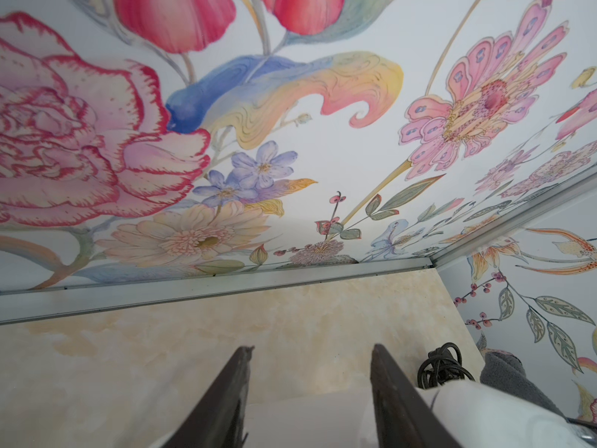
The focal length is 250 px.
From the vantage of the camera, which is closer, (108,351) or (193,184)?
(193,184)

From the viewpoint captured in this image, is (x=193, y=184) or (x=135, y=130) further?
(x=193, y=184)

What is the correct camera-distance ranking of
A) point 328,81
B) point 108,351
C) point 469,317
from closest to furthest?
point 328,81 → point 108,351 → point 469,317

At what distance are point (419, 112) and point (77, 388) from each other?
333 millimetres

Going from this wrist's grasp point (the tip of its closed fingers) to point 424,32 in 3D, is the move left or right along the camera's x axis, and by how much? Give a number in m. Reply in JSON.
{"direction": "right", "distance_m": 0.065}

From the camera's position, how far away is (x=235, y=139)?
0.523ft

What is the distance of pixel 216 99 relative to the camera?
13.4 cm

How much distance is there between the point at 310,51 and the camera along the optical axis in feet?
0.415

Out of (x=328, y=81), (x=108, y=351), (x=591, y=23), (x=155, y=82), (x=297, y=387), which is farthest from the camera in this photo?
(x=297, y=387)

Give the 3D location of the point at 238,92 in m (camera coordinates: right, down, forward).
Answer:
(-0.032, -0.066, 0.134)

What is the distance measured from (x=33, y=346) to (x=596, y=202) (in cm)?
85.1

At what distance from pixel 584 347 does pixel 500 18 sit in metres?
0.662

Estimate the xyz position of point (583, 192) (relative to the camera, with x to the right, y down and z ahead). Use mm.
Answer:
(583, -60, 478)

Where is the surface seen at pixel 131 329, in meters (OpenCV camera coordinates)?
(-0.153, 0.091, 0.242)

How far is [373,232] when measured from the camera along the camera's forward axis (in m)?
0.384

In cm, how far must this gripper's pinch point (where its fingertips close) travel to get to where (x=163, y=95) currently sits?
13.2

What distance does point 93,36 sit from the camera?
0.100 metres

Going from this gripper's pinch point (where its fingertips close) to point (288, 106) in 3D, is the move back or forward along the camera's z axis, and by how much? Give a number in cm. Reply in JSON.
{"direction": "forward", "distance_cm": 5.4}

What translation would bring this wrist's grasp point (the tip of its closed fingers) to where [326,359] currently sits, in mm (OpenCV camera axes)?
(32, 119, 238)

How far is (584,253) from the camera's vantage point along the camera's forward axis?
478 millimetres

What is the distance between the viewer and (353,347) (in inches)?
14.52

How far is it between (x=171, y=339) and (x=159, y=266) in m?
0.069

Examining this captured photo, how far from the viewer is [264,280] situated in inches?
14.05

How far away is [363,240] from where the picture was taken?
1.304 ft

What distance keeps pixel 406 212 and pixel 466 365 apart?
366mm

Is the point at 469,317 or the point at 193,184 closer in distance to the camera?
the point at 193,184

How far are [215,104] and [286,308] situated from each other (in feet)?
0.866
